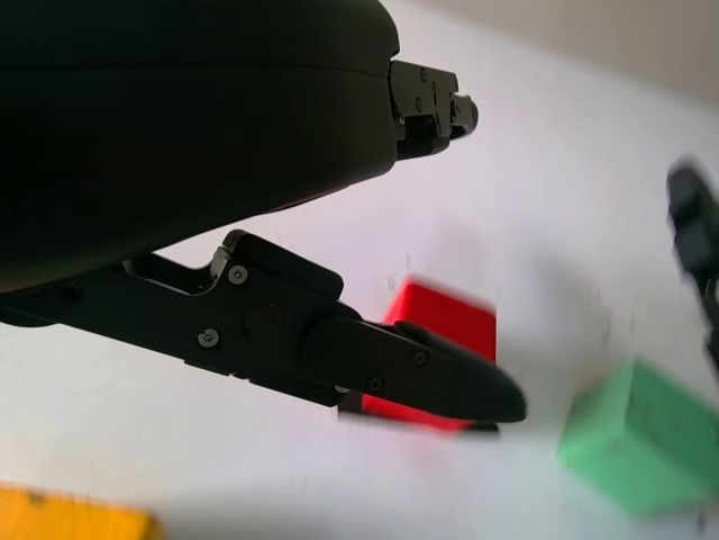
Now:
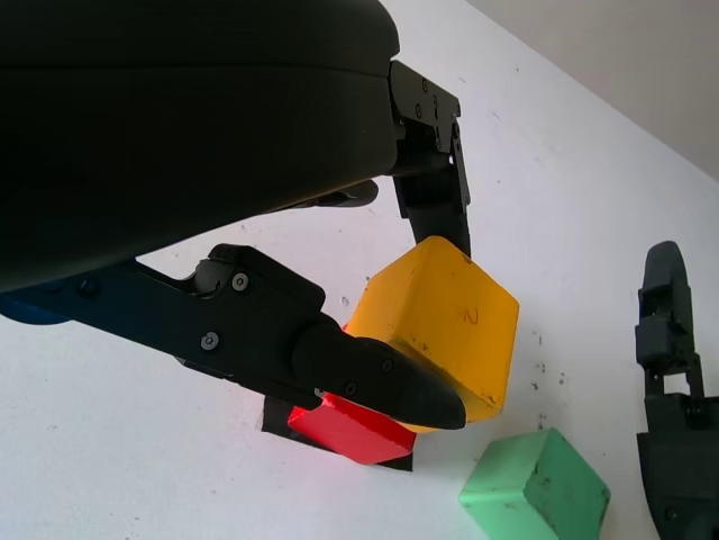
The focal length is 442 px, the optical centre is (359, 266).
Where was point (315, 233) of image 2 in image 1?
[349, 226]
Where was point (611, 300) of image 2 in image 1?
[661, 246]
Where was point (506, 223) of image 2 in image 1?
[531, 191]
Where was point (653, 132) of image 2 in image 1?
[655, 89]
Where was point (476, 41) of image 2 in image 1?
[460, 43]
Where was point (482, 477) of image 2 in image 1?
[576, 426]
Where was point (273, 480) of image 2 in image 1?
[360, 460]
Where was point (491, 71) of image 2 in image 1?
[481, 65]
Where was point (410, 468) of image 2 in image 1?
[497, 433]
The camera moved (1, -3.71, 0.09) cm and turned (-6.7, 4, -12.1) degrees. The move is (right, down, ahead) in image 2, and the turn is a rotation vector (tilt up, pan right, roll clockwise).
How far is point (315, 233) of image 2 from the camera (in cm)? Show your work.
In image 1: (349, 226)
Lens distortion: small
Without the rotation = (349, 226) rotated by (6.7, -4, 12.1) degrees = (332, 169)
Shift in y = 169 - 233 = -64 px
Pixels from centre = 169 - 266 = -97 px
Depth = (focal length × move down - pixels from centre × move ahead) / shift = (442 × (-3.71) - (-97) × 0.09) / (-64) = (-1639.82 - (-8.73)) / (-64) = -1631.09 / (-64) = 25.5 cm
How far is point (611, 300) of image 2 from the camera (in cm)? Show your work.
In image 1: (661, 246)
Lens distortion: small
Without the rotation = (661, 246) rotated by (6.7, -4, 12.1) degrees = (622, 255)
Shift in y = 255 - 300 = -45 px
Pixels from centre = 255 - 266 = -11 px
Depth = (focal length × move down - pixels from centre × move ahead) / shift = (442 × (-3.71) - (-11) × 0.09) / (-45) = (-1639.82 - (-0.99)) / (-45) = -1638.83 / (-45) = 36.4 cm
